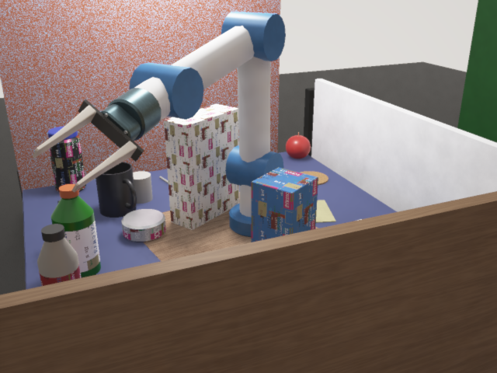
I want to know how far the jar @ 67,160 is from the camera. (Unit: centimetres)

The jar @ 67,160 sits about 117.1 cm away.

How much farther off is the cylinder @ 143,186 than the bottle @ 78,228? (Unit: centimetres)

Depth difference is 30.2 cm.

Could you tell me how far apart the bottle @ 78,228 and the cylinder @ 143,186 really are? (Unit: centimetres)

Somewhere around 31.3 cm.

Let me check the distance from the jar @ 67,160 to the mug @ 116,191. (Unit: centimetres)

It's about 18.3 cm.

